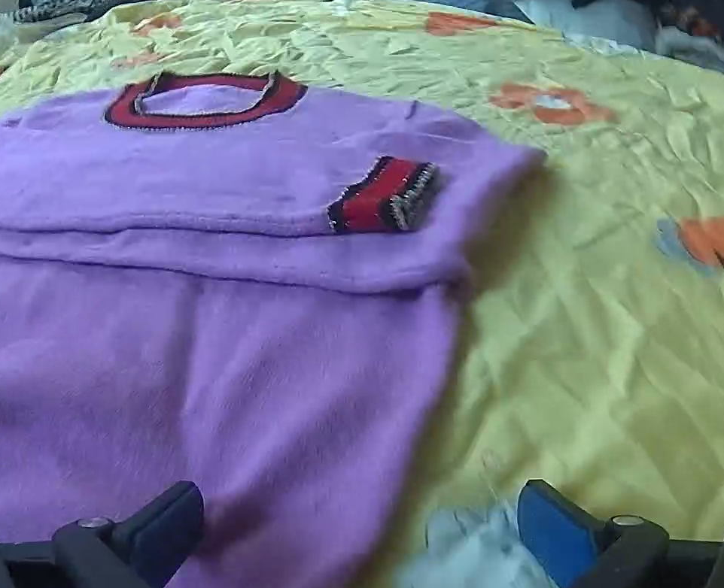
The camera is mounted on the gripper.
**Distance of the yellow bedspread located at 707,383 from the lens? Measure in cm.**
17.6 centimetres

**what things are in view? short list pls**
A purple sweater with red and black trim, a yellow floral bedspread, two gripper fingers, and some fabric items at the far edge.

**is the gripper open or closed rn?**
It's open, with the two fingers well apart.

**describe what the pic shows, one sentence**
A partly folded purple sweater lies on a wrinkled yellow floral bedspread, with a gripper's two fingers showing at the bottom of the frame.

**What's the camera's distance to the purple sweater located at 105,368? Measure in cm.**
17.3 centimetres

